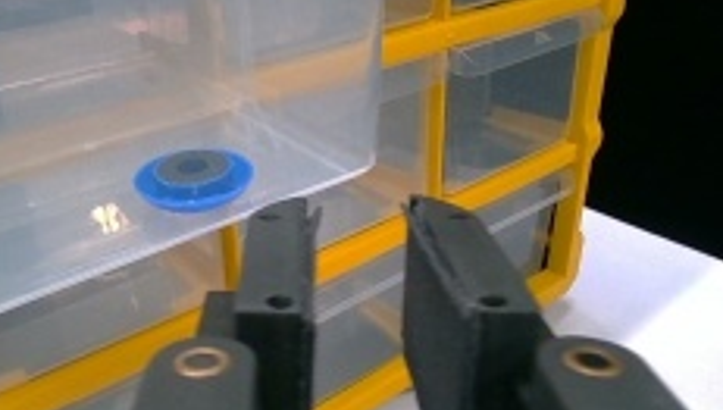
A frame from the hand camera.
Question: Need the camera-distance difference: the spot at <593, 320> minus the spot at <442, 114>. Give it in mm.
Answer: 128 millimetres

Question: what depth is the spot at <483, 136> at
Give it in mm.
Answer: 376 millimetres

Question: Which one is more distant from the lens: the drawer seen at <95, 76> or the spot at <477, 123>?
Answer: the spot at <477, 123>

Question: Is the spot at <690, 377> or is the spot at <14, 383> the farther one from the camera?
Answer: the spot at <690, 377>

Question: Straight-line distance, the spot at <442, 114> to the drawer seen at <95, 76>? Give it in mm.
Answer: 233 millimetres

